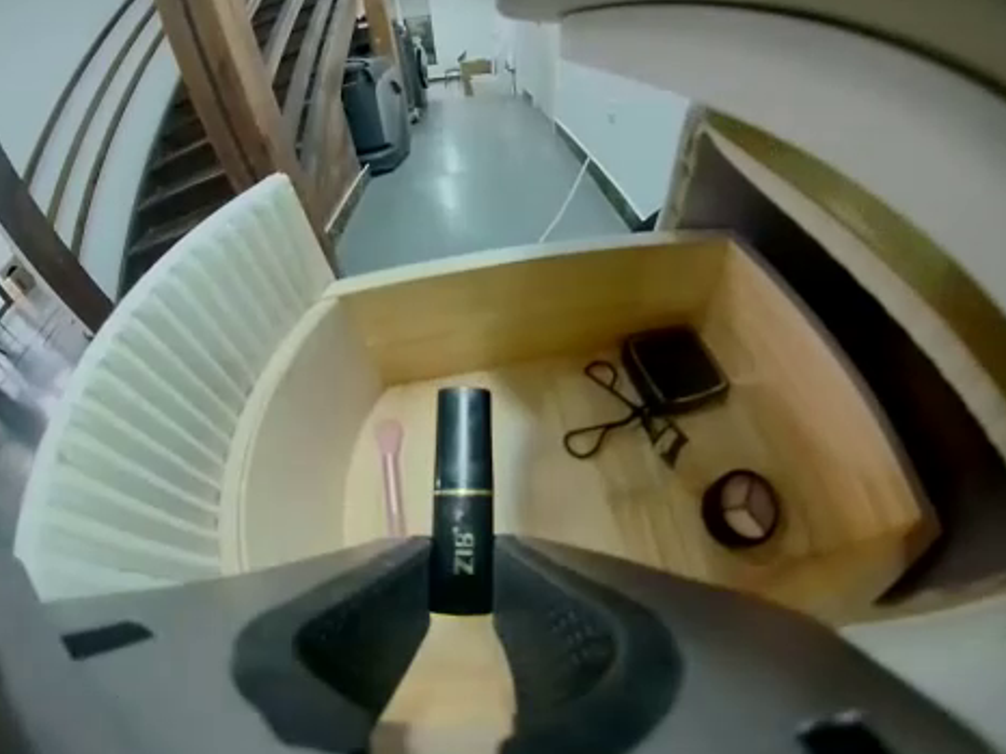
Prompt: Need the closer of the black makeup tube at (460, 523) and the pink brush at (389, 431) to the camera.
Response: The black makeup tube is nearer the lens.

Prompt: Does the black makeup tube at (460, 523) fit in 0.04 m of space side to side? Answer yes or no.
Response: yes

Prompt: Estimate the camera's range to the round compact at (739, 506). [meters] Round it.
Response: The camera is 0.16 m from the round compact at (739, 506).

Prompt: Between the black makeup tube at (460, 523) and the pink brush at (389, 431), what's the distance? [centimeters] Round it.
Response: Estimated: 15 cm.

